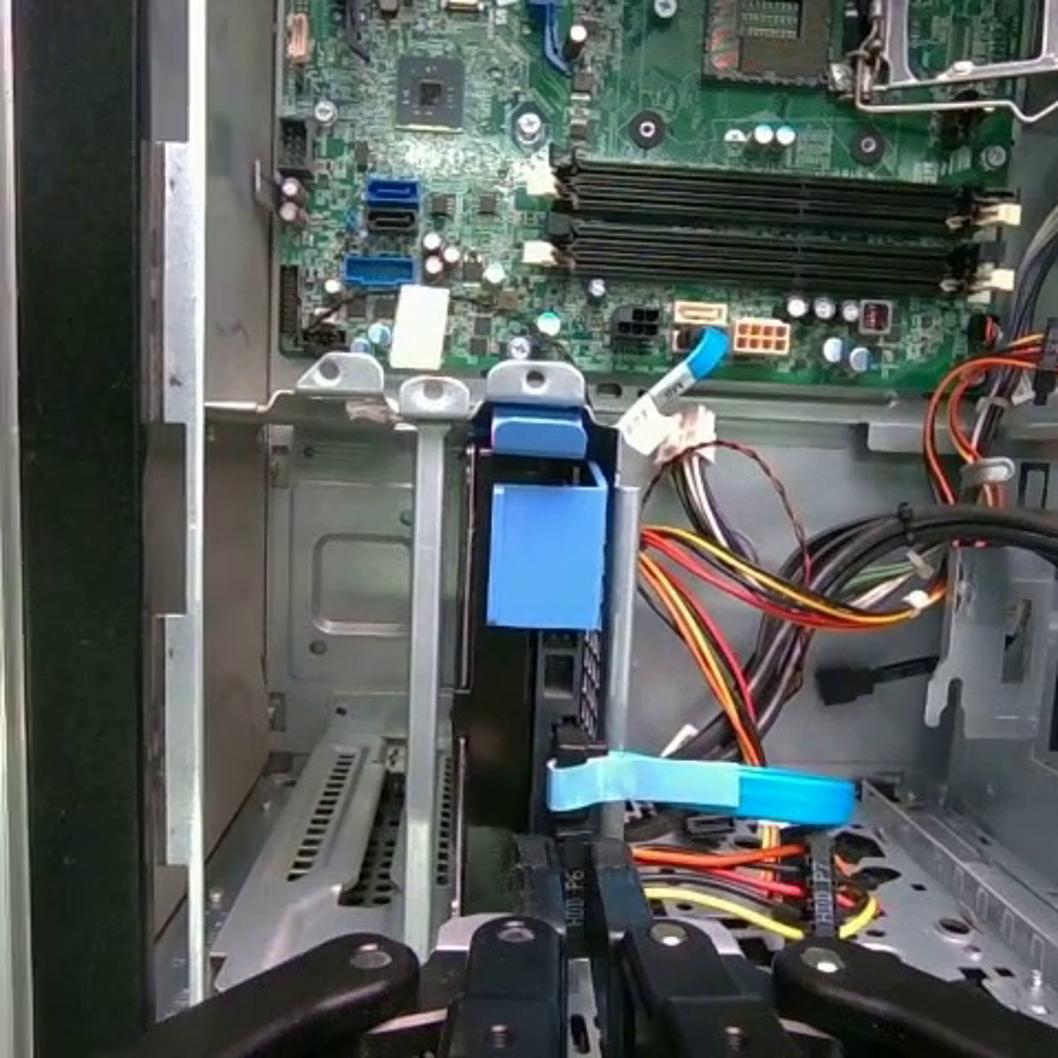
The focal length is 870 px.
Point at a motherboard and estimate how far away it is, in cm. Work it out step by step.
Location: (613, 177)
Endpoints: (276, 173), (1010, 199)
Size in pixels = sqrt((1010 - 276)^2 + (199 - 173)^2) = 734 px
True size ≈ 23.6 cm
Distance = focal length * true size / size in pixels = 870 * 23.6 / 734 = 28.0 cm
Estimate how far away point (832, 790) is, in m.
0.16
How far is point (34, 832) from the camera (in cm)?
14.2
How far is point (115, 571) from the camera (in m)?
0.14
